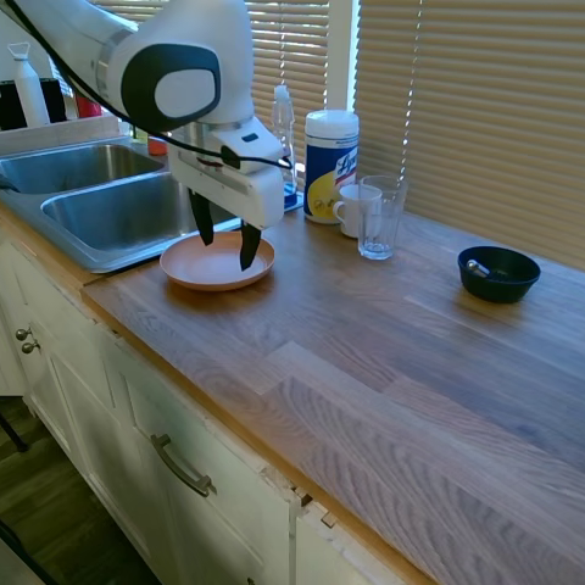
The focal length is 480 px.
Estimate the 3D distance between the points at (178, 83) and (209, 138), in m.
0.096
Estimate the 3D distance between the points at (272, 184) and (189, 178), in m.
0.153
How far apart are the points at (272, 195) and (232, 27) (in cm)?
18.1
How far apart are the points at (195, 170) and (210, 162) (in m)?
0.057
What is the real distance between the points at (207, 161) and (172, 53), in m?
0.158
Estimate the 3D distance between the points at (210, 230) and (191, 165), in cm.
11.5
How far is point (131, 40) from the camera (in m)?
0.448
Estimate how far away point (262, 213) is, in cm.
58.2
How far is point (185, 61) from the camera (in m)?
0.455
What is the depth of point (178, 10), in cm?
46.4
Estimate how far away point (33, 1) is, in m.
0.449
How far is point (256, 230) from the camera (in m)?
0.649
